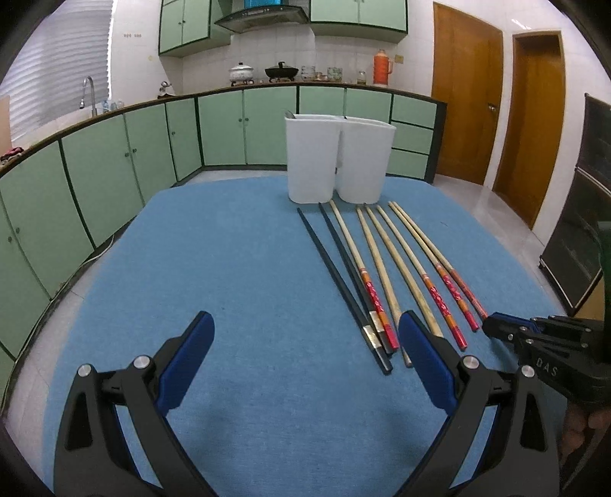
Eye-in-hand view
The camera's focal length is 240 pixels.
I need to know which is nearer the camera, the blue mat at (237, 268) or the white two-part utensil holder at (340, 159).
the blue mat

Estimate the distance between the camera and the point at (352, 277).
22 cm

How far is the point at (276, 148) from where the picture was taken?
187 cm

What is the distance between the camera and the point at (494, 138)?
181 cm

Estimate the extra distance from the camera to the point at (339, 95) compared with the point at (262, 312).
132 cm

